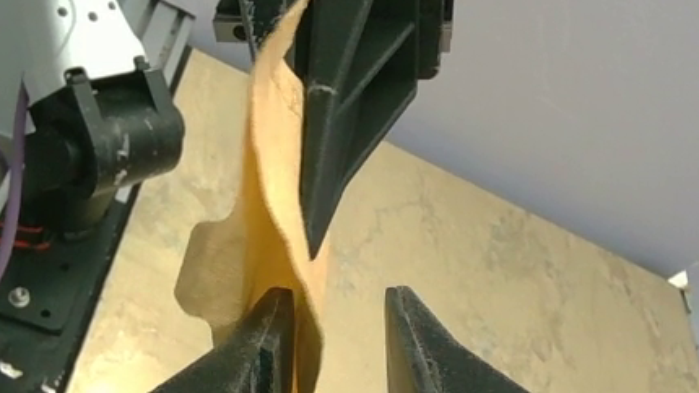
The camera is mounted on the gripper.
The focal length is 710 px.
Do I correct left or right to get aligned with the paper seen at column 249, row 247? left
